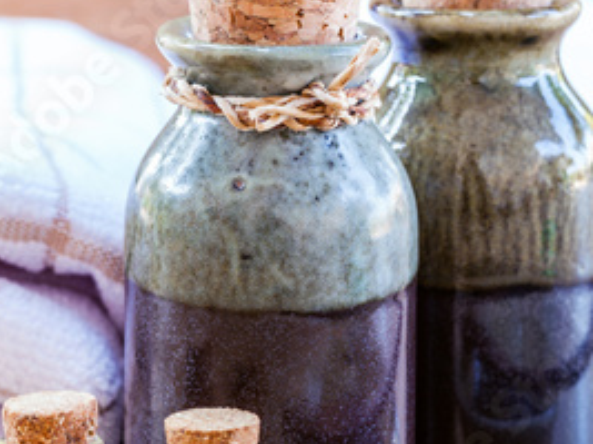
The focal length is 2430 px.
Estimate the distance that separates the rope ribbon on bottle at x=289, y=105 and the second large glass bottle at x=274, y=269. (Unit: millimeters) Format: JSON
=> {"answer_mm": 32}
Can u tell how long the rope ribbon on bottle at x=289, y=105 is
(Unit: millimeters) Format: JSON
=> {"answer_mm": 41}
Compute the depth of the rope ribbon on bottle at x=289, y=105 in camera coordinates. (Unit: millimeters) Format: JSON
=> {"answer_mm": 470}
